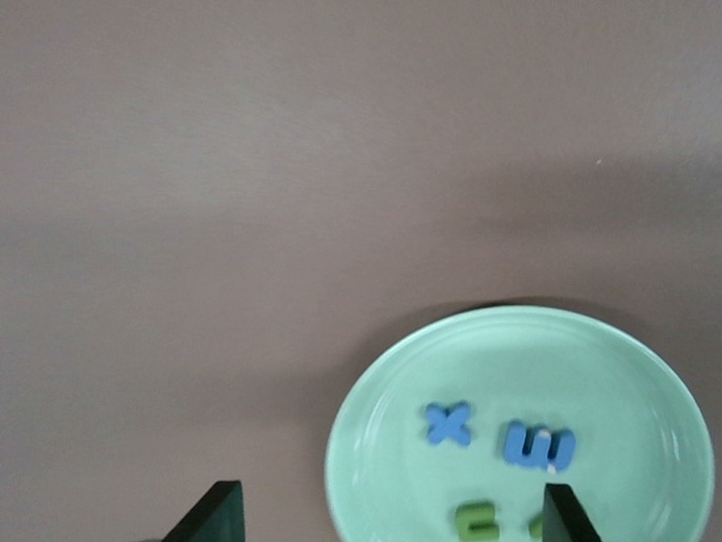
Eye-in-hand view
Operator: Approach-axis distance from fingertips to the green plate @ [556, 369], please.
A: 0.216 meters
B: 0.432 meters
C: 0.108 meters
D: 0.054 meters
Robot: C
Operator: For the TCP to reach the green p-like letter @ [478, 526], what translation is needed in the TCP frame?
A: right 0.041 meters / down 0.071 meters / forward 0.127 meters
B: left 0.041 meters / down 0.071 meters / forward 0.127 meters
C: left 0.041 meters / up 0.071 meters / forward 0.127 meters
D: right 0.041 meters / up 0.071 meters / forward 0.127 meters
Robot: A
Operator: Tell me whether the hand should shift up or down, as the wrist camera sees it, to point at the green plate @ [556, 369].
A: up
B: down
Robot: A
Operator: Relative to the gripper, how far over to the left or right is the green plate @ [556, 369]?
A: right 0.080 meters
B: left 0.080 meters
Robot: A
